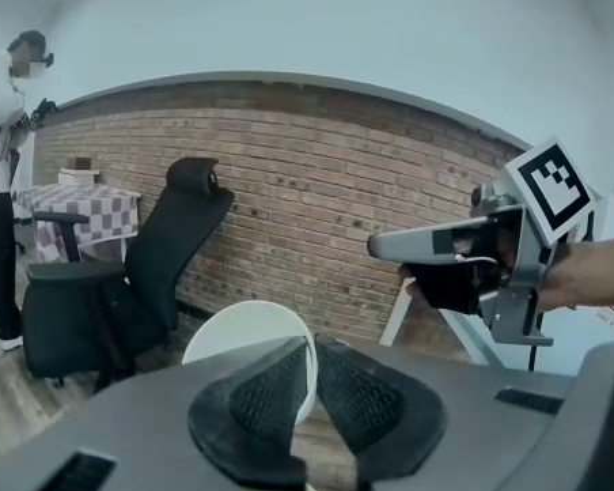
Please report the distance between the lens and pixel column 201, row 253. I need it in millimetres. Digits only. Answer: 1113
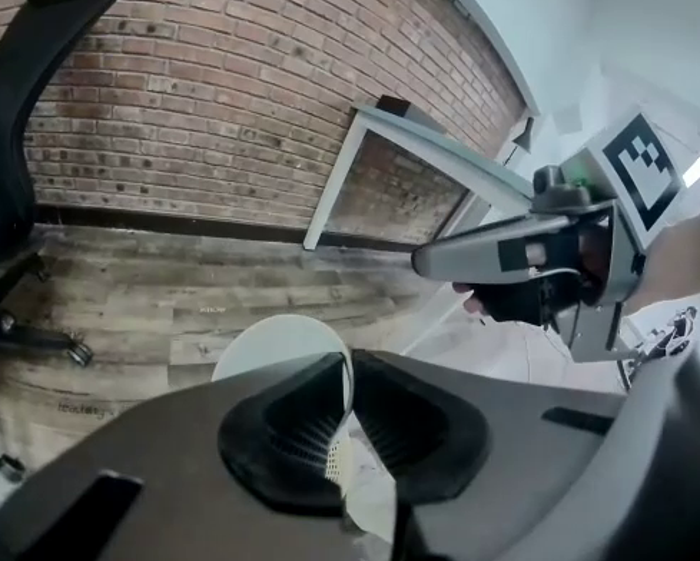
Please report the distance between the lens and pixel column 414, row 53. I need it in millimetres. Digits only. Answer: 591
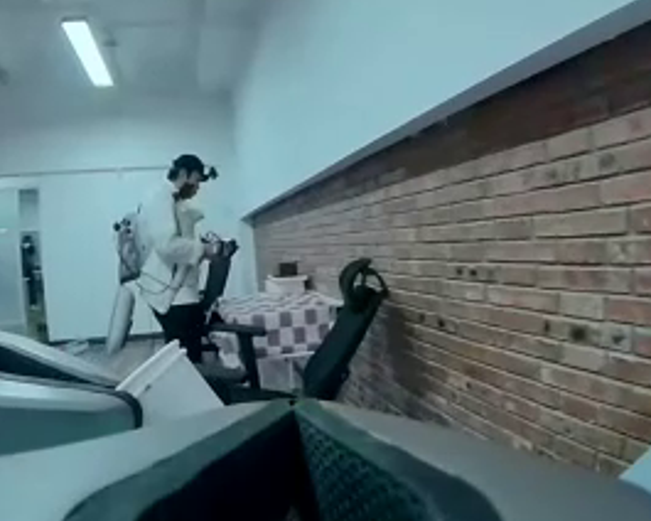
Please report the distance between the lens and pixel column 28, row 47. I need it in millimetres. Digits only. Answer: 2761
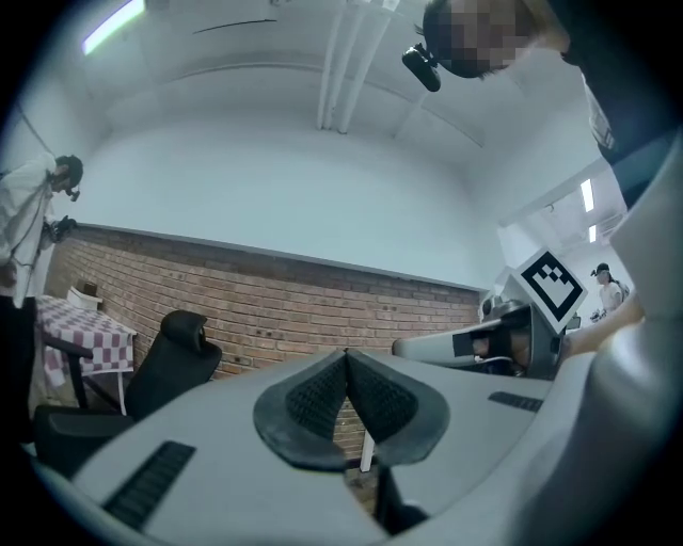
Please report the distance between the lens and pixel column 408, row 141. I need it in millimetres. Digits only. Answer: 1567
